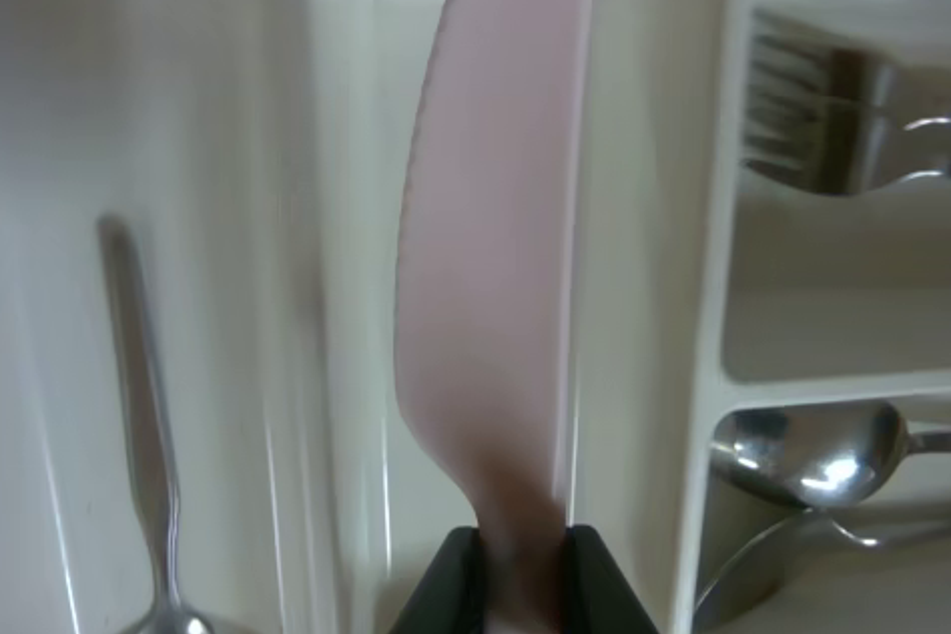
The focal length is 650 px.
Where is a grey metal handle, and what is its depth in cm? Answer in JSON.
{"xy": [155, 492], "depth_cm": 16.9}
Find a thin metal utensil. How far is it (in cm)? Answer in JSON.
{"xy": [815, 532], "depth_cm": 21.1}
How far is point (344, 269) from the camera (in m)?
0.167
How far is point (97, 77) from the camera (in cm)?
14.6
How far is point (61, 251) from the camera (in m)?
0.152
